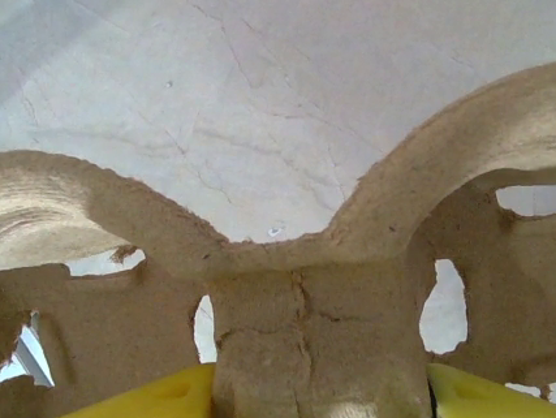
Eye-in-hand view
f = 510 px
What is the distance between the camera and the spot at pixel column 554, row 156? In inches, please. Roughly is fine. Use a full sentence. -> Seen from the camera, the spot at pixel column 554, row 156 lies at a depth of 3 inches.
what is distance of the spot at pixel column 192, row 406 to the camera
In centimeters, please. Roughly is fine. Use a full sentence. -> Seen from the camera, the spot at pixel column 192, row 406 lies at a depth of 8 centimeters.
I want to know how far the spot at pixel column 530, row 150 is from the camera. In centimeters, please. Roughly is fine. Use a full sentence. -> From where the picture was taken, the spot at pixel column 530, row 150 is about 7 centimeters away.
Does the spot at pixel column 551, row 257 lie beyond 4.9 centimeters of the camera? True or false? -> true
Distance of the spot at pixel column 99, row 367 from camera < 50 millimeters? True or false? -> false
